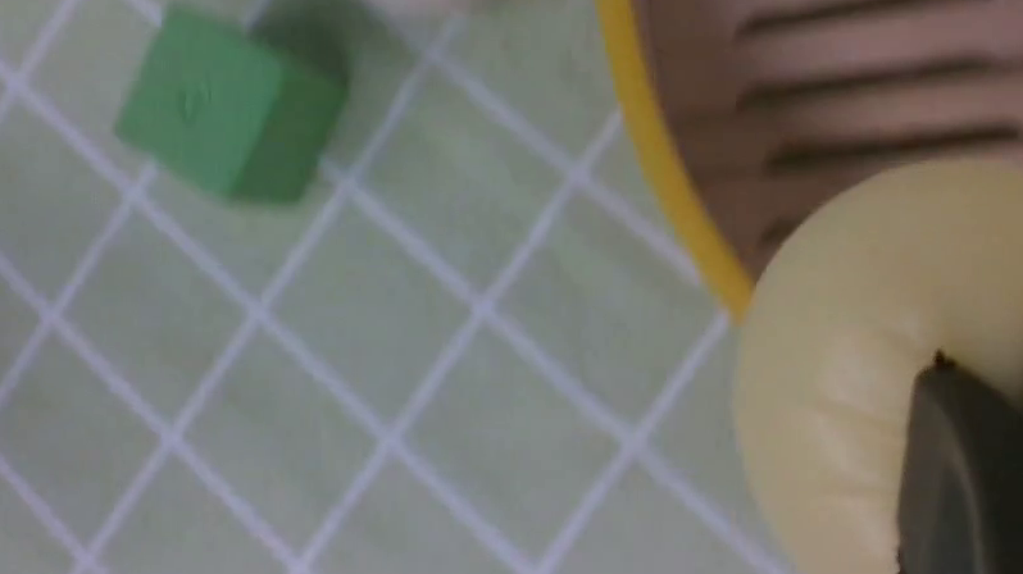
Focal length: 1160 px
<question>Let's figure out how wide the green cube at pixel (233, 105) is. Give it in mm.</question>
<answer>approx. 50 millimetres</answer>
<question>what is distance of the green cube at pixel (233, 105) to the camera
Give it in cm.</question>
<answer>approx. 28.5 centimetres</answer>
